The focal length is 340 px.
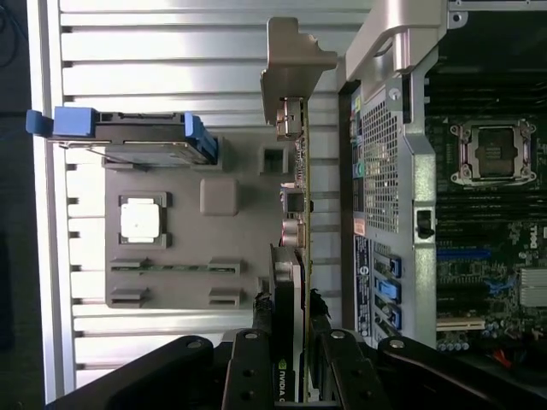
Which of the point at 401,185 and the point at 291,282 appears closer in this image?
the point at 291,282

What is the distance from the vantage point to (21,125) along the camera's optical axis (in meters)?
1.406

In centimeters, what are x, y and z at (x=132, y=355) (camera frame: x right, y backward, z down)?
(-16.7, -39.8, 17.5)

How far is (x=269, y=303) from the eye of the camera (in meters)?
0.145

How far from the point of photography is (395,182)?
10.42 inches

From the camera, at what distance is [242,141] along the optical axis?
0.391 meters

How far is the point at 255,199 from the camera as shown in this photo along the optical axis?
39.2cm

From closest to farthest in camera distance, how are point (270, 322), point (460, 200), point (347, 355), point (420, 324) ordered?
point (347, 355), point (270, 322), point (420, 324), point (460, 200)

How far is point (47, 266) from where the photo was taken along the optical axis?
391mm

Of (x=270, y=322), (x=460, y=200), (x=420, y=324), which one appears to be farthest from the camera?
(x=460, y=200)

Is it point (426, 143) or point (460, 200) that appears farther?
point (460, 200)

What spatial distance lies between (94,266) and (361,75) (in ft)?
1.192

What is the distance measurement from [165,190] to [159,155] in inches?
3.71

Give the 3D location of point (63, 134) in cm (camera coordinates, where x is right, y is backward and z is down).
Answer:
(-14.7, -23.4, -5.2)

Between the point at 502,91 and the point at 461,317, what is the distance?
0.265 meters

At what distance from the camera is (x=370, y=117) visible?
0.318 metres

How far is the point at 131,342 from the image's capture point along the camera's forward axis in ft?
1.305

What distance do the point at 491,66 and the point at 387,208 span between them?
23.3cm

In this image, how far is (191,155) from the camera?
29.4 cm

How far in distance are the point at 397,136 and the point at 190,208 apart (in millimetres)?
239

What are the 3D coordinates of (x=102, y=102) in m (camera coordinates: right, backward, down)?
(-0.201, -0.393, -0.126)

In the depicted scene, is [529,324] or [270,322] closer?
[270,322]

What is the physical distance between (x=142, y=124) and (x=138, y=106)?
6.92 inches
